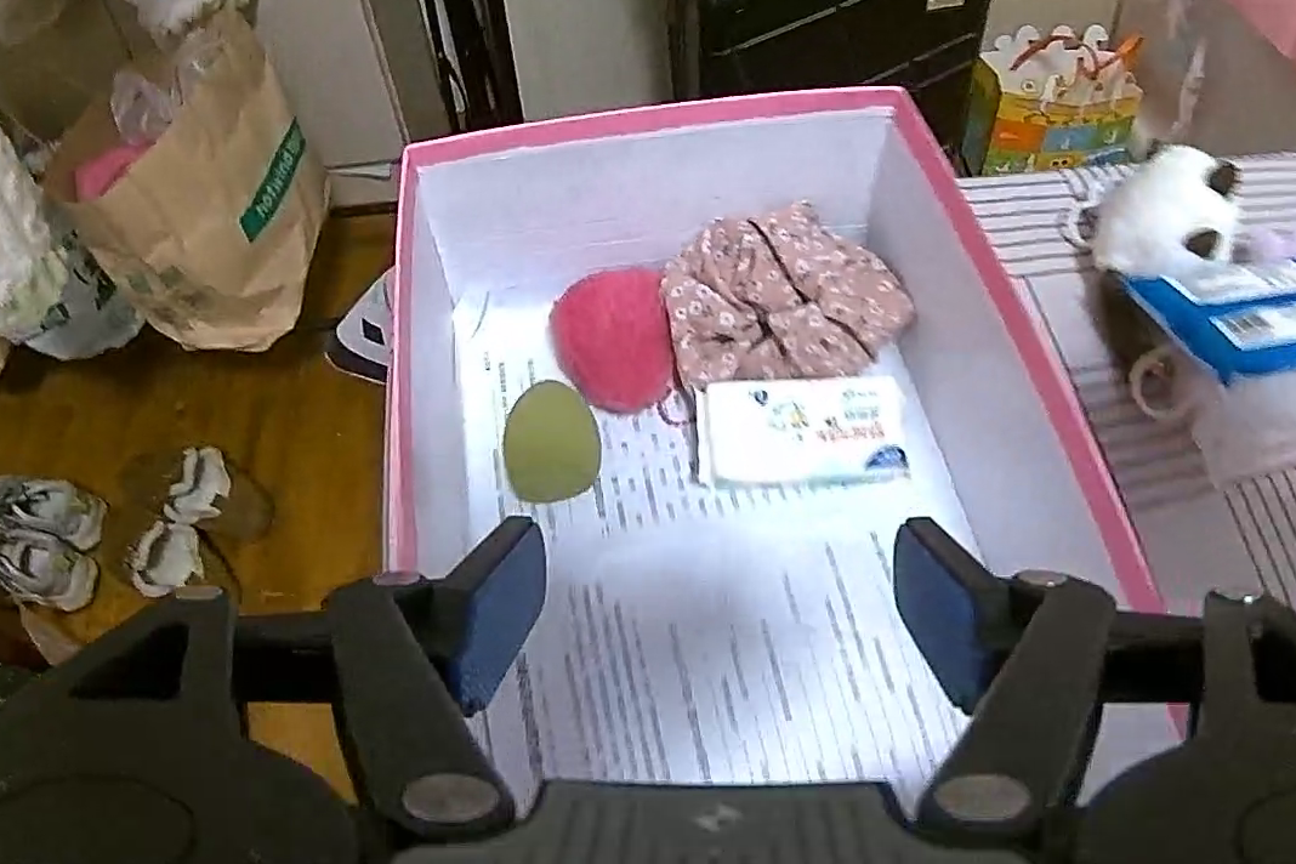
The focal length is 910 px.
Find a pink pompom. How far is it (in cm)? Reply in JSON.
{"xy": [613, 341], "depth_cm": 36.6}
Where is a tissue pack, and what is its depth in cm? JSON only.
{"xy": [805, 432], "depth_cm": 35.5}
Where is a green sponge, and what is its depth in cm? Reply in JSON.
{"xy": [552, 444], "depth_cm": 34.4}
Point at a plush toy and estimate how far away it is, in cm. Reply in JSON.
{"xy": [1175, 208], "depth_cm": 39.1}
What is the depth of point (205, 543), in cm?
97.8
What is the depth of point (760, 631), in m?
0.325
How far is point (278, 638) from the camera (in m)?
0.093
